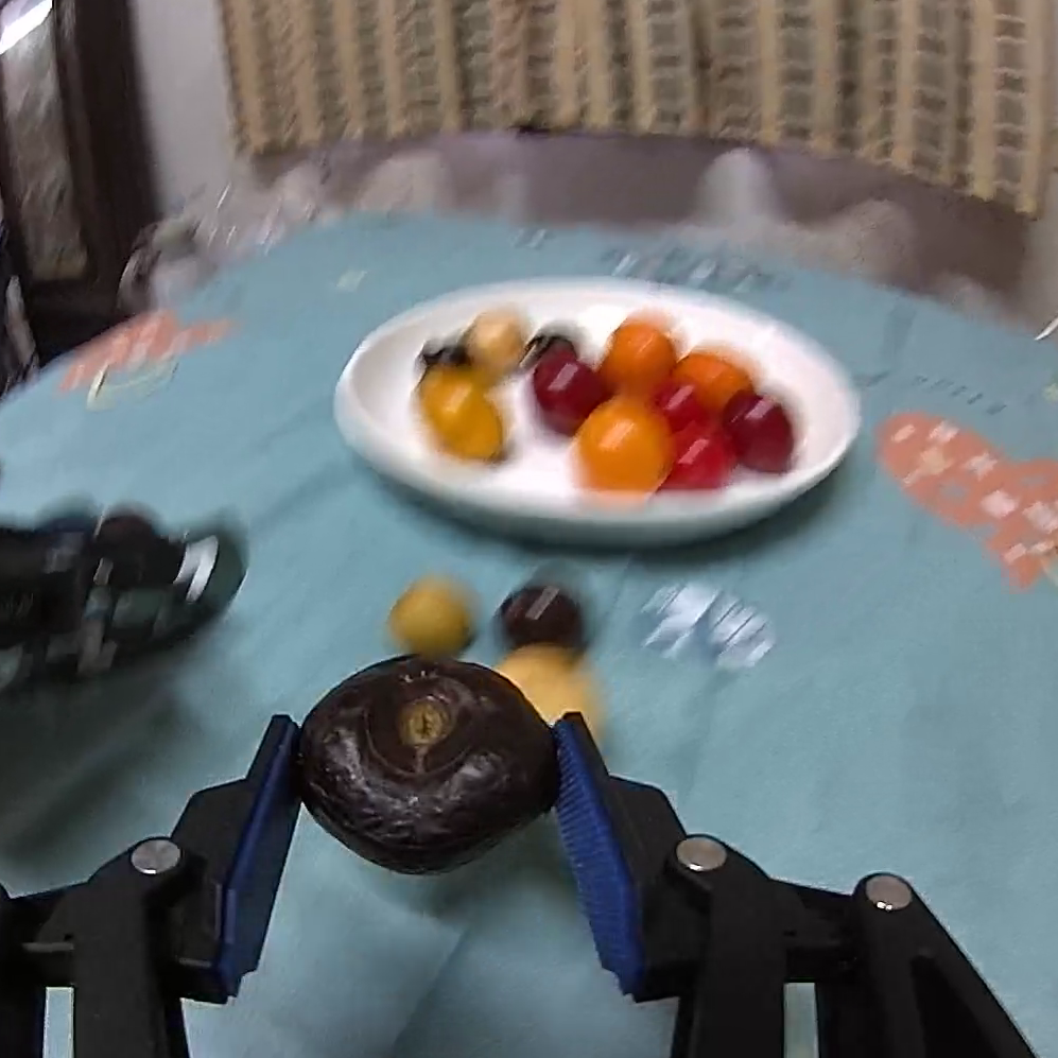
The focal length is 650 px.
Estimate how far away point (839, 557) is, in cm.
22.6
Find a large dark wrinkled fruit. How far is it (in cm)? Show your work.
Position in the image: (426, 761)
Edges: (324, 825), (522, 695)
Size in pixels = √((522 - 324)² + (825 - 695)²) = 237 px
True size ≈ 4.3 cm
Distance from the camera = focal length · true size / size in pixels = 650 · 4.3 / 237 = 11.8 cm
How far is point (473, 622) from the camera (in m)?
0.215
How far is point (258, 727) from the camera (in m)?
0.201
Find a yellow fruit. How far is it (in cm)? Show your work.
Position in the image: (431, 622)
Edges: (388, 617), (472, 617)
Size in pixels = 472 - 388 = 84 px
True size ≈ 2.7 cm
Distance from the camera = focal length · true size / size in pixels = 650 · 2.7 / 84 = 20.9 cm
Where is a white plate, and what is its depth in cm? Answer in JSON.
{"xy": [479, 492], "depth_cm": 23.2}
